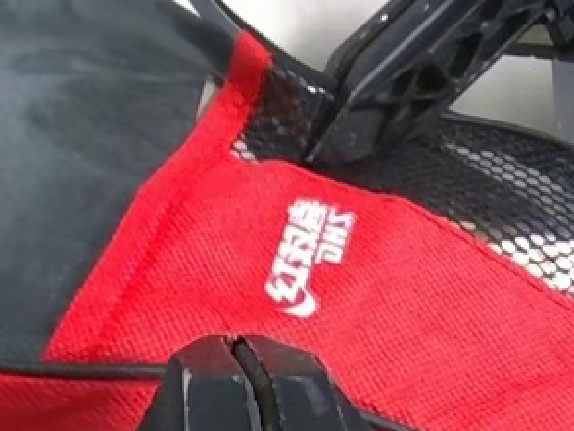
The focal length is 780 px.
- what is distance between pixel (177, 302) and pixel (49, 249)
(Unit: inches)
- 1.1 inches or so.
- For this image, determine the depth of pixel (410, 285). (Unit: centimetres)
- It's 18.2 centimetres away.
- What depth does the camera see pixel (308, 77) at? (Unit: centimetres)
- Around 21.0 centimetres.
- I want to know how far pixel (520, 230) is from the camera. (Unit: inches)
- Roughly 8.4 inches from the viewpoint.
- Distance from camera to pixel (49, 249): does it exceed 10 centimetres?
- yes
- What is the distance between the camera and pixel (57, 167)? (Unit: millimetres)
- It's about 168 millimetres away.
